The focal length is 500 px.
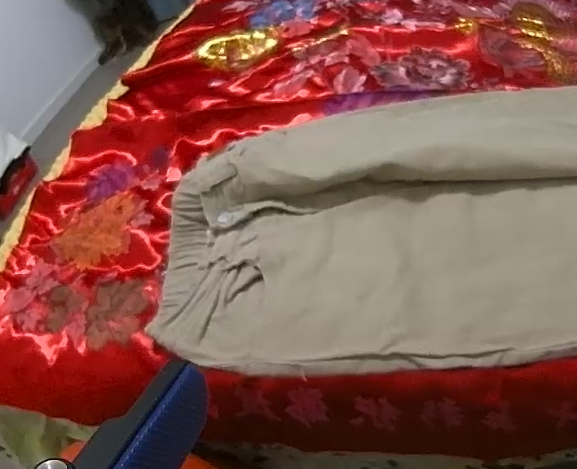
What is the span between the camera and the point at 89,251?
559 millimetres

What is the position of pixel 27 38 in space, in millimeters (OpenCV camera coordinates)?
(-1350, -917, 2115)

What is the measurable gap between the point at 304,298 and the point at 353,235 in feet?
0.26

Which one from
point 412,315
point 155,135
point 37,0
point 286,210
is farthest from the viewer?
point 37,0

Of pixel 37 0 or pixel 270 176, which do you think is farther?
pixel 37 0

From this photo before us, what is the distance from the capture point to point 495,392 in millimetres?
312

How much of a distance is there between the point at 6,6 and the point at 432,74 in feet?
7.36

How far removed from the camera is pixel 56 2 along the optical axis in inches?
88.48

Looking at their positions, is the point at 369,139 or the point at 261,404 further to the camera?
the point at 369,139

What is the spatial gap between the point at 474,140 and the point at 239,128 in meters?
0.30

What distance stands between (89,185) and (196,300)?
0.34 meters

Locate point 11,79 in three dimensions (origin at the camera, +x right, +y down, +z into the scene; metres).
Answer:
(-1.363, -0.695, 2.056)

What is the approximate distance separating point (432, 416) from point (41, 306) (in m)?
0.42

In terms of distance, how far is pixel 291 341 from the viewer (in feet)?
1.20

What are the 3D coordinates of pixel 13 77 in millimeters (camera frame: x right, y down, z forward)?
(-1363, -706, 2068)

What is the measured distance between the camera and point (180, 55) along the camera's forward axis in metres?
0.84

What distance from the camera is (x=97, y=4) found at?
2419 millimetres

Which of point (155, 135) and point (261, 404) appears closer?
point (261, 404)

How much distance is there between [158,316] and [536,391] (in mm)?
307

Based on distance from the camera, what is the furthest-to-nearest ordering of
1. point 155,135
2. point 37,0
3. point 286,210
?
point 37,0, point 155,135, point 286,210

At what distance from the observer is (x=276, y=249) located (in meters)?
0.43

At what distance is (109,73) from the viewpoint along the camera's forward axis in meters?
2.46

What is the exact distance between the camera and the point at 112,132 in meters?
0.72
